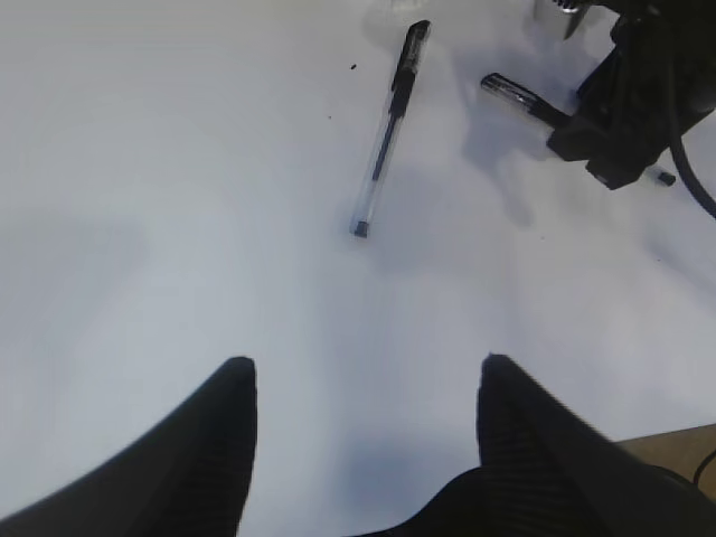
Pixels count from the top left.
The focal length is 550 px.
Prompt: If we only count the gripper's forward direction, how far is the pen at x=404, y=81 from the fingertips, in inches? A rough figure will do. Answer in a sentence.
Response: It's 11 in.

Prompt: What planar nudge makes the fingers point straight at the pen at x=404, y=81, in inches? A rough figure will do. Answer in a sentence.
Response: Jog 1 in to the right and 2 in up.

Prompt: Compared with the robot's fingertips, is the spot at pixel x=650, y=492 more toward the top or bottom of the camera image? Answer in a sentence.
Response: The spot at pixel x=650, y=492 is closer to the bottom edge than the robot's fingertips.

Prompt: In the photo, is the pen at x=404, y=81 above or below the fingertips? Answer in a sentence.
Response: In the photo, the pen at x=404, y=81 is above the fingertips.

